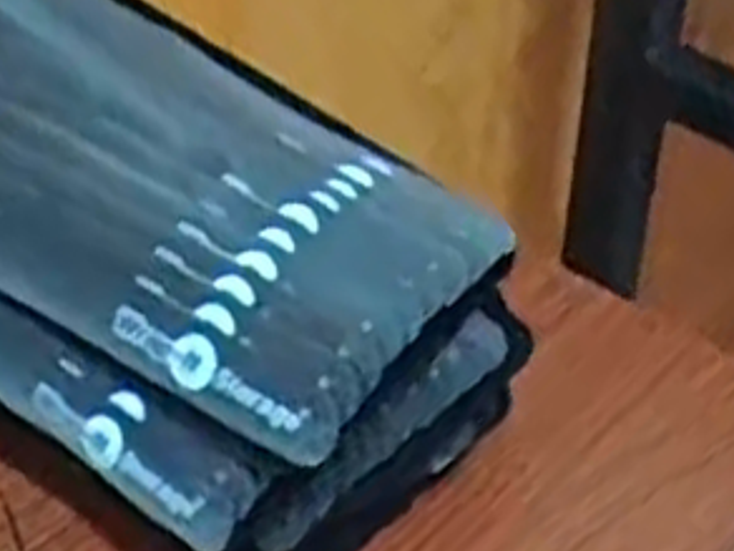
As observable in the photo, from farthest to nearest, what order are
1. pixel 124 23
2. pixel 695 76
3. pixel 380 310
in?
pixel 695 76, pixel 124 23, pixel 380 310

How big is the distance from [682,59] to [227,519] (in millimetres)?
423

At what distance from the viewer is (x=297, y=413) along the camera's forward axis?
360 mm

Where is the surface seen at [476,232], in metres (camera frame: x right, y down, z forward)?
(0.027, -0.010, 0.384)

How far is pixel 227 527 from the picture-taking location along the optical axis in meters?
0.370

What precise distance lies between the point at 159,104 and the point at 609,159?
39.4 cm

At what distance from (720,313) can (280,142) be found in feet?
1.458

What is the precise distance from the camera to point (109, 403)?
1.282 feet

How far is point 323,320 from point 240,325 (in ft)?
0.066

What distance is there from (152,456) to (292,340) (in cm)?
4.7

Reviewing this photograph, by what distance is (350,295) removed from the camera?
0.372m

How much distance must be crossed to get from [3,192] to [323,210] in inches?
3.36

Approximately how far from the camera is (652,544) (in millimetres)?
451

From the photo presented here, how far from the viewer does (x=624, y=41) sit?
735mm

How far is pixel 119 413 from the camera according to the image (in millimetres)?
389

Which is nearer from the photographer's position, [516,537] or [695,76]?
[516,537]

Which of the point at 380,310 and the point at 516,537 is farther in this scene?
the point at 516,537

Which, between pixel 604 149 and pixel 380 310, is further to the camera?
pixel 604 149

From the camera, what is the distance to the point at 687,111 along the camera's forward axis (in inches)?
28.71

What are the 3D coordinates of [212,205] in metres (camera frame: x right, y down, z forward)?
(-0.038, -0.017, 0.391)

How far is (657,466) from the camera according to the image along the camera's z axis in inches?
18.62

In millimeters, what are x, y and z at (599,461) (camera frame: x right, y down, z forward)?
(71, 56, 473)

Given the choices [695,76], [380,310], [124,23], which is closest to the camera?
[380,310]
